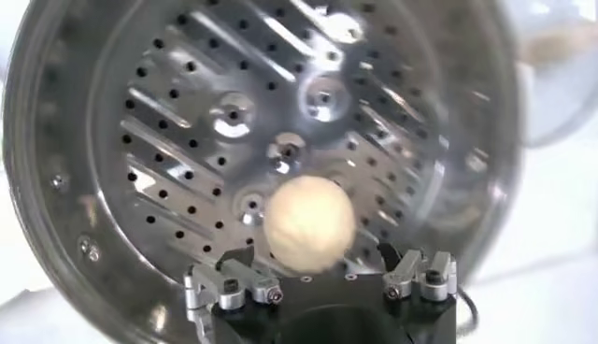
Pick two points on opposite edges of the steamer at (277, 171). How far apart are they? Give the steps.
Actual size ≈ 30.1 cm
Edges: (7, 171), (517, 171)
Size in the image = 517 - 7 = 510 px
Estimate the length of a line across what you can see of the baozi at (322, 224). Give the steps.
Actual size ≈ 7.0 cm
Edges: (263, 224), (356, 224)
Size in the image = 356 - 263 = 93 px
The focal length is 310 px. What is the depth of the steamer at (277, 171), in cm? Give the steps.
Depth = focal length * actual size / size in the image = 310 * 30.1 / 510 = 18.3 cm
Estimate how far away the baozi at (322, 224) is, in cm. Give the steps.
Depth = focal length * actual size / size in the image = 310 * 7.0 / 93 = 23.3 cm
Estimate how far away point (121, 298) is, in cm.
19.4
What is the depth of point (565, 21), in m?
0.429
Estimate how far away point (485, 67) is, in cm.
20.8
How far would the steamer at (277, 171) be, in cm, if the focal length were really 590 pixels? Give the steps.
Depth = focal length * actual size / size in the image = 590 * 30.1 / 510 = 34.8 cm
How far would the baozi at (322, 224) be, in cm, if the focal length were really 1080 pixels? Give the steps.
Depth = focal length * actual size / size in the image = 1080 * 7.0 / 93 = 81.3 cm
